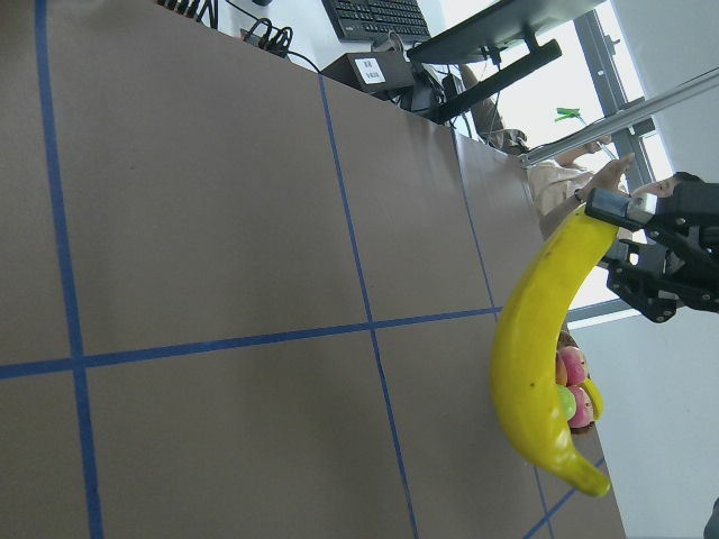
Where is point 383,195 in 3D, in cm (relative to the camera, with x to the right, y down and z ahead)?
(3.9, -12.3, 84.6)

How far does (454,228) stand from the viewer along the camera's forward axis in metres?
1.002

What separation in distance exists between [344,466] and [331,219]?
0.325m

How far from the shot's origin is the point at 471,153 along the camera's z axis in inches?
45.79

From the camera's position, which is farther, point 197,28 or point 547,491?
point 547,491

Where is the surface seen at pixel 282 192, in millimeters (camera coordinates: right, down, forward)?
(-99, -102, 670)

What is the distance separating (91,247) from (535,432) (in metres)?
0.395

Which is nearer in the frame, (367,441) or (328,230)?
(367,441)

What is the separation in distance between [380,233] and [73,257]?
1.510 feet

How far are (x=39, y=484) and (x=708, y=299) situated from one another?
1.683 feet

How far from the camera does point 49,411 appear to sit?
15.90 inches

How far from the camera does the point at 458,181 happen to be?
1.078 meters

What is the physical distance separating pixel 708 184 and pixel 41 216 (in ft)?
1.670

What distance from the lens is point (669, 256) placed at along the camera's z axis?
38.7 cm

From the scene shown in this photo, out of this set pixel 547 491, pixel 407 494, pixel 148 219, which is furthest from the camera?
pixel 547 491

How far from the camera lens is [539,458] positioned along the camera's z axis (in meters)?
0.351

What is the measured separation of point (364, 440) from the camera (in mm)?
657

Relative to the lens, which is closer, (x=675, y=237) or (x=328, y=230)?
(x=675, y=237)

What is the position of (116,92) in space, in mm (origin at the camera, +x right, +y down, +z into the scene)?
(-246, -181, 526)

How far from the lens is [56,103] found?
475mm

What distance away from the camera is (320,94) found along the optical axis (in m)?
0.792

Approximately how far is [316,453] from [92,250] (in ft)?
1.052

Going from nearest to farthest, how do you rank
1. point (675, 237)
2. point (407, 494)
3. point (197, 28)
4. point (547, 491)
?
point (675, 237)
point (197, 28)
point (407, 494)
point (547, 491)
